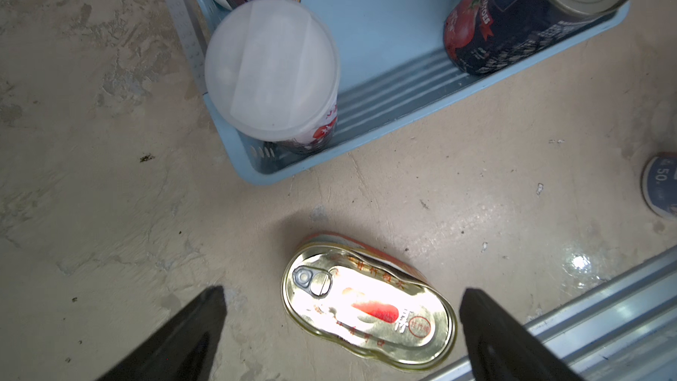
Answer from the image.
how much do we shift the wrist sideways to center the fingers on the steel pull-tab can at (x=358, y=298)

0.010 m to the right.

What's the approach-axis offset to the steel pull-tab can at (x=358, y=298) from the fingertips?
A. 0.016 m B. 0.008 m C. 0.069 m D. 0.033 m

C. 0.069 m

